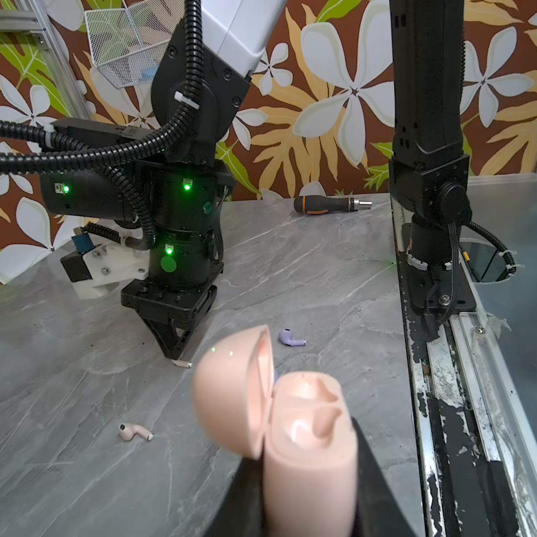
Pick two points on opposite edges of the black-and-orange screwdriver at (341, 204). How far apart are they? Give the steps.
Physical size ~ 15.5 cm
Edge pixels: (293, 204), (371, 204)
Size in the image = 371 - 293 = 78 px
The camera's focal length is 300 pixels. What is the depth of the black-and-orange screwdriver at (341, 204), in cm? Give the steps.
Depth = focal length * physical size / size in the image = 300 * 15.5 / 78 = 59.6 cm
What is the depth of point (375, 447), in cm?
25.5
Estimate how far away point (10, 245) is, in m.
0.604
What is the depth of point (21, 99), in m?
0.624
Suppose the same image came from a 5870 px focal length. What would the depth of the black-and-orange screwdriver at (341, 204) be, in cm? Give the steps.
Depth = focal length * physical size / size in the image = 5870 * 15.5 / 78 = 1166.5 cm
